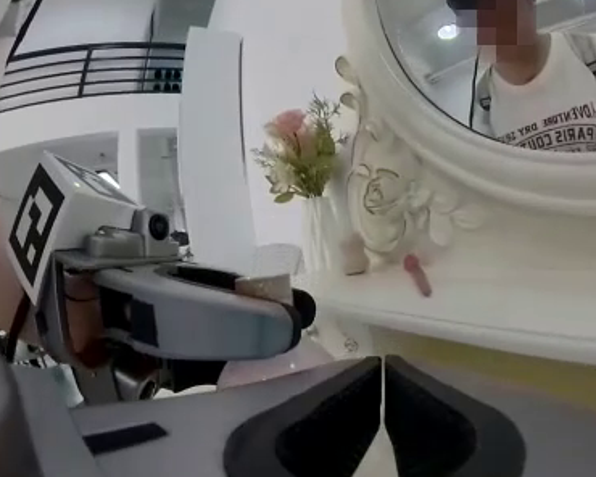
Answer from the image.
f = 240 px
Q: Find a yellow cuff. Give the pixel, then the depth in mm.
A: Not in this picture.
